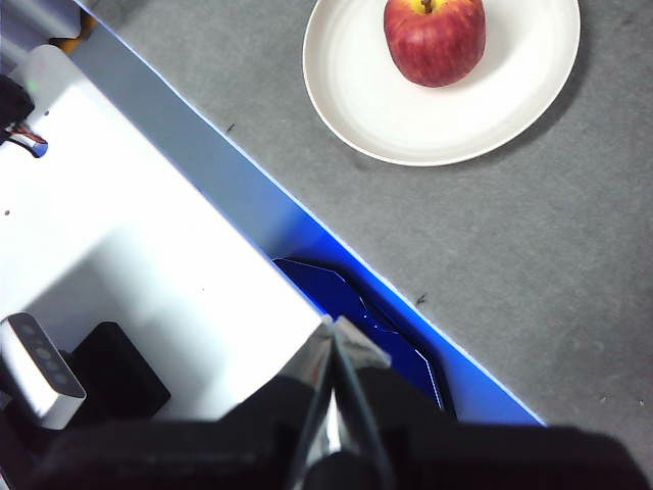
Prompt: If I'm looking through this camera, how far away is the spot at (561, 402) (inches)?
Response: Its depth is about 12 inches.

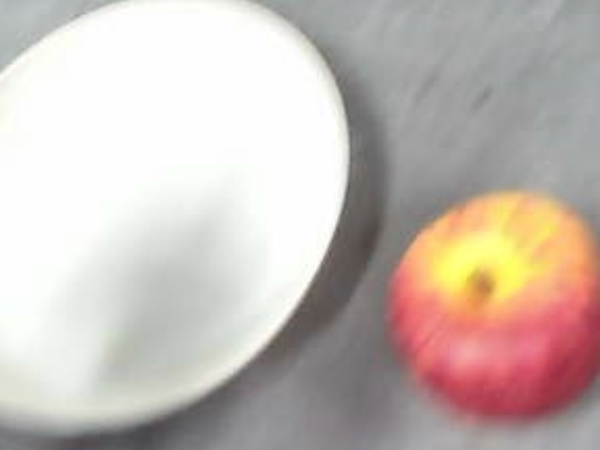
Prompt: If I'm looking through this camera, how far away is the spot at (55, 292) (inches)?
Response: Its depth is about 16 inches.

